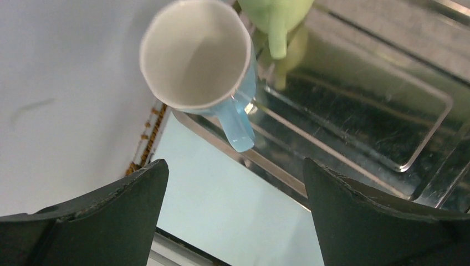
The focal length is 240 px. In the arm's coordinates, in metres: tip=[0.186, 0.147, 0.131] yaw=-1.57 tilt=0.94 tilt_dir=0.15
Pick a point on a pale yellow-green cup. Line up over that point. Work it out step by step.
Pale yellow-green cup: at (275, 15)
Spot straight below the gripper: (257, 156)
Offset right in the picture: about 0.025 m
Offset up in the picture: about 0.113 m
Picture right, in the arm's axes = (cos(yaw), sin(yaw)) = (cos(-1.57), sin(-1.57)) = (0.001, -1.000)
Picture up, in the arm's axes = (-sin(yaw), cos(yaw)) = (1.000, 0.001)
Move = offset right * picture right + offset up * picture up = 0.025 * (0.001, -1.000) + 0.113 * (1.000, 0.001) = (0.113, -0.025) m
Goal = tip + move = (0.186, 0.147) + (0.113, -0.025) = (0.299, 0.122) m
Length of the move = sqrt(0.113^2 + (-0.025)^2) = 0.116 m
Lined up to begin with (within 0.02 m)? 0.116 >= 0.02, so no
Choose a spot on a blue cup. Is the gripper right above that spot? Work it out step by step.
Blue cup: at (198, 60)
Spot straight below the gripper: (257, 156)
Offset right in the picture: about -0.057 m
Offset up in the picture: about 0.101 m
Picture right, in the arm's axes = (cos(yaw), sin(yaw)) = (cos(-1.57), sin(-1.57)) = (0.001, -1.000)
Picture up, in the arm's axes = (-sin(yaw), cos(yaw)) = (1.000, 0.001)
Move = offset right * picture right + offset up * picture up = -0.057 * (0.001, -1.000) + 0.101 * (1.000, 0.001) = (0.101, 0.057) m
Goal = tip + move = (0.186, 0.147) + (0.101, 0.057) = (0.287, 0.204) m
Length of the move = sqrt(0.101^2 + 0.057^2) = 0.116 m
Lined up (within 0.02 m)? 0.116 >= 0.02, so no
